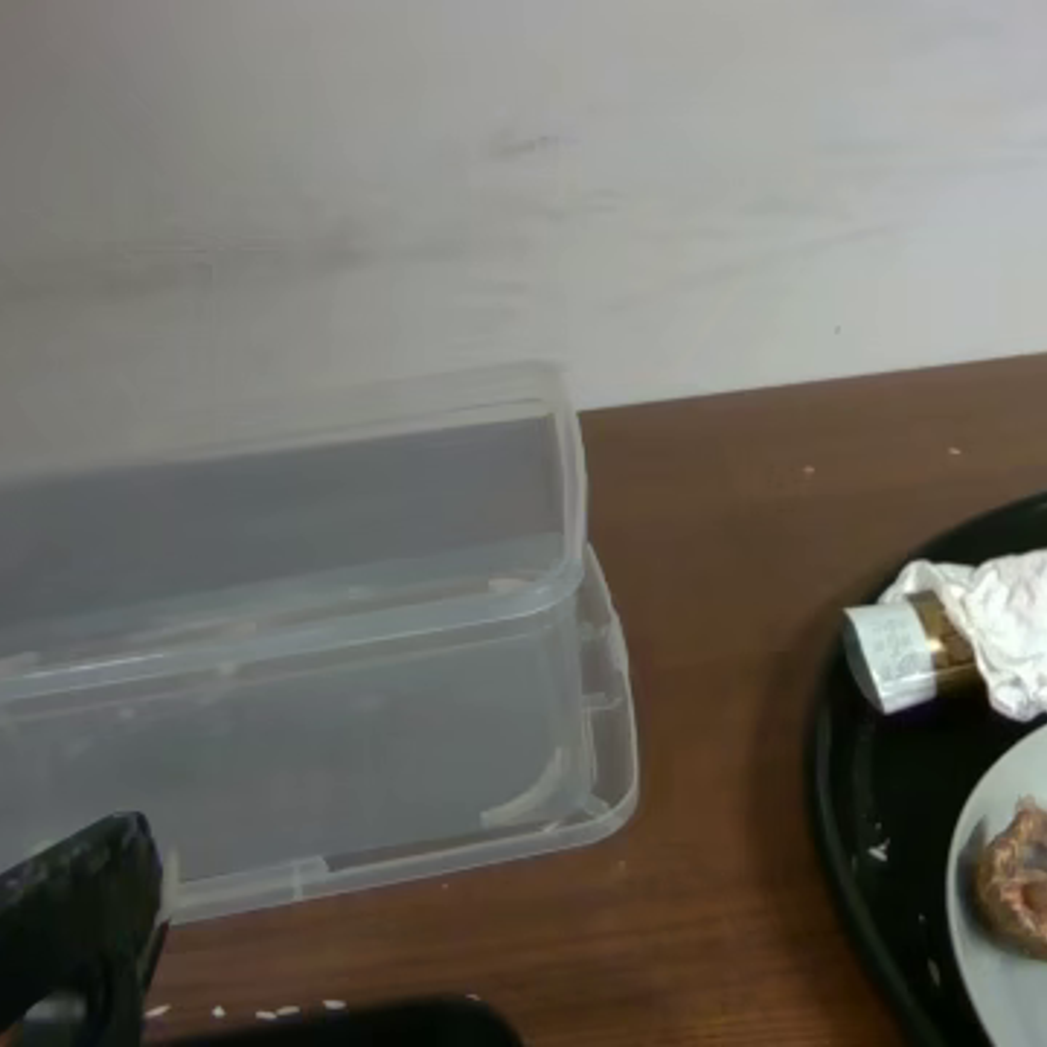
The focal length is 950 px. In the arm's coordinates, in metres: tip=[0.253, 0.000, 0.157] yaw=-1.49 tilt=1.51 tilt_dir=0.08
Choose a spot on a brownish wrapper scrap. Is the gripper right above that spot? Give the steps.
Brownish wrapper scrap: pixel (920, 647)
Going straight down, the gripper lands: below the picture
Gap right in the picture ≈ 0.087 m
Gap up in the picture ≈ 0.200 m
Picture right, in the arm's axes = (cos(yaw), sin(yaw)) = (cos(-1.49), sin(-1.49)) = (0.081, -0.997)
Picture up, in the arm's axes = (-sin(yaw), cos(yaw)) = (0.997, 0.081)
Move = gap right * picture right + gap up * picture up = 0.087 * (0.081, -0.997) + 0.200 * (0.997, 0.081) = (0.206, -0.071) m
Target = tip + move = (0.253, 0.000) + (0.206, -0.071) = (0.459, -0.071) m
Distance to move = sqrt(0.206^2 + (-0.071)^2) = 0.218 m
Lined up (within 0.02 m)? 0.218 >= 0.02, so no
